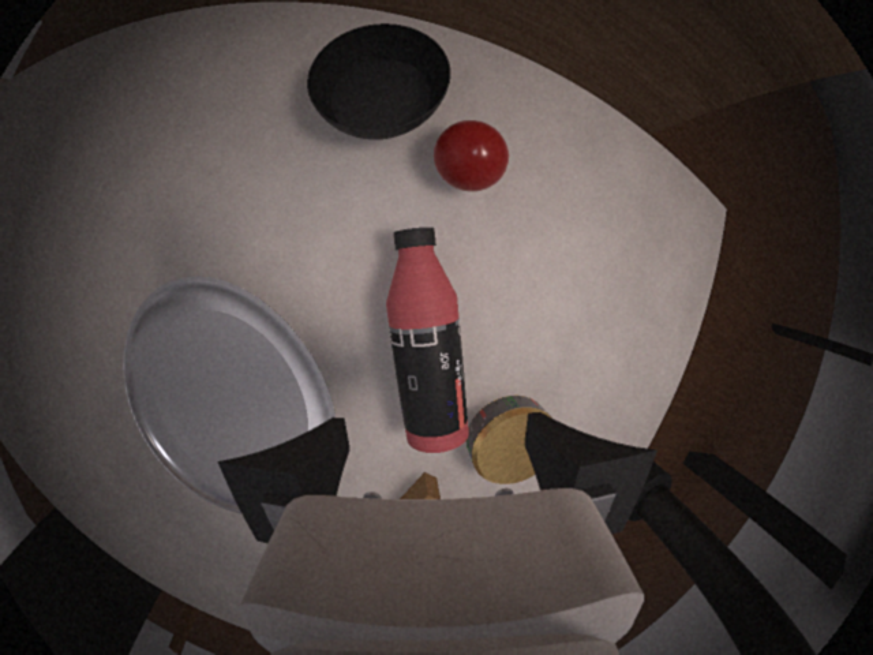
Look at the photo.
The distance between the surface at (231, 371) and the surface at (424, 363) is 184 millimeters.
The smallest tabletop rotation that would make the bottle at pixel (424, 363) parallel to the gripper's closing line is 85°.
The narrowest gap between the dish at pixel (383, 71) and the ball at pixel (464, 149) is 15 millimeters.
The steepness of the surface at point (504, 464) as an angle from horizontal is 0°.
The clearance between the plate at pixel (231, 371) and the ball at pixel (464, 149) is 161 millimeters.
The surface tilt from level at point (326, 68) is 76°.
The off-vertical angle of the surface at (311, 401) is 70°.
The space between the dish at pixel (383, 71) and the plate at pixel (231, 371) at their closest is 142 millimeters.
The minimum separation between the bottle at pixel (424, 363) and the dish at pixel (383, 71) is 72 millimeters.
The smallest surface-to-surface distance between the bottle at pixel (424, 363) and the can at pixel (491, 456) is 9 millimeters.
